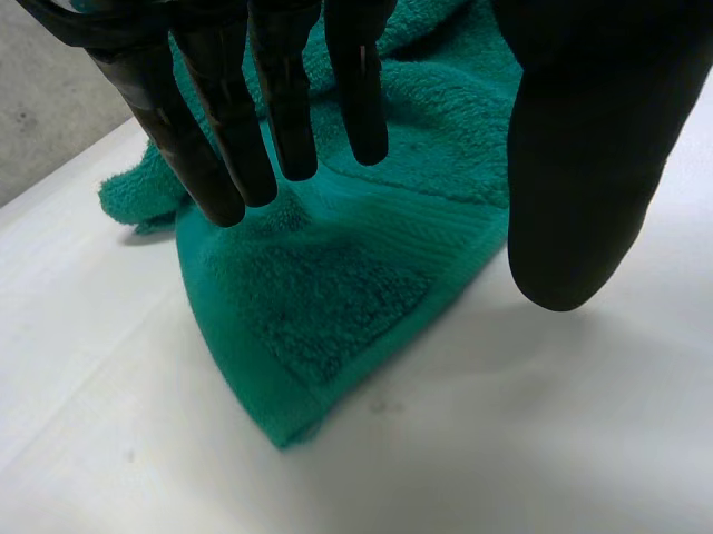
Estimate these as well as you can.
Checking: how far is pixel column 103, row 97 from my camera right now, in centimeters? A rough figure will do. 69
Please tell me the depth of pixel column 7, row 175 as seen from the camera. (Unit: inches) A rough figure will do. 24
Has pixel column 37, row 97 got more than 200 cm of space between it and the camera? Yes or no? no
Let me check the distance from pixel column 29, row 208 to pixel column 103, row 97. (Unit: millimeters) 283
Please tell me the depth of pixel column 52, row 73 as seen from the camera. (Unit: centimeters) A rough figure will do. 64
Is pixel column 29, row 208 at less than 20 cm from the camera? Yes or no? no
